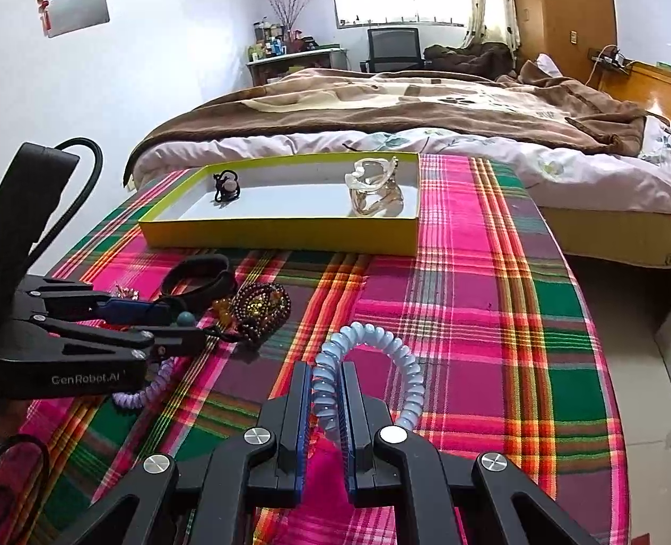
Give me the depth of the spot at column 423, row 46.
Looks like 220 centimeters.
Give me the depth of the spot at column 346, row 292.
Looks like 23 centimeters.
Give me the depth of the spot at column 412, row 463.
Looks like 7 centimeters.
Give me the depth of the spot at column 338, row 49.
Looks like 220 centimeters.
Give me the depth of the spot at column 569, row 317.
Looks like 18 centimeters.
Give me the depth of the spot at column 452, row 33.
Looks like 207 centimeters.
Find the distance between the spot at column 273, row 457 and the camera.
Maybe 7 centimeters.
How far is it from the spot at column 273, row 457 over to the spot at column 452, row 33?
Around 304 centimeters, point to point.
